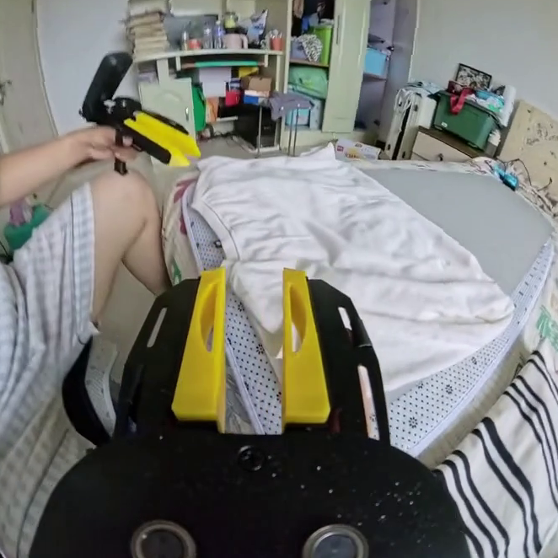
- point <230, 94> camera distance: 2.4 m
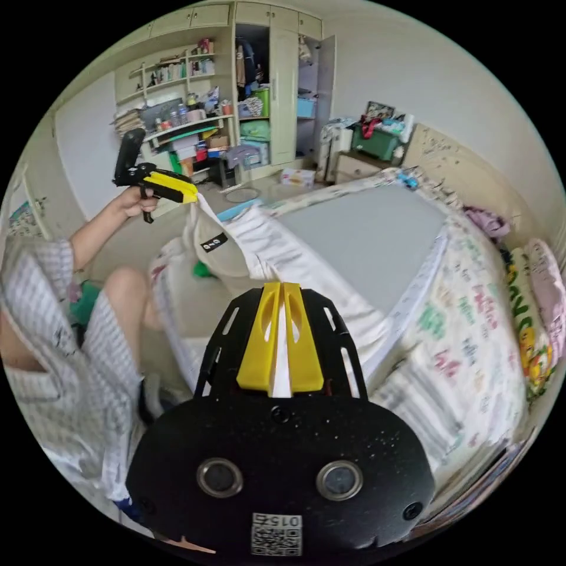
- point <280, 170> camera distance: 2.3 m
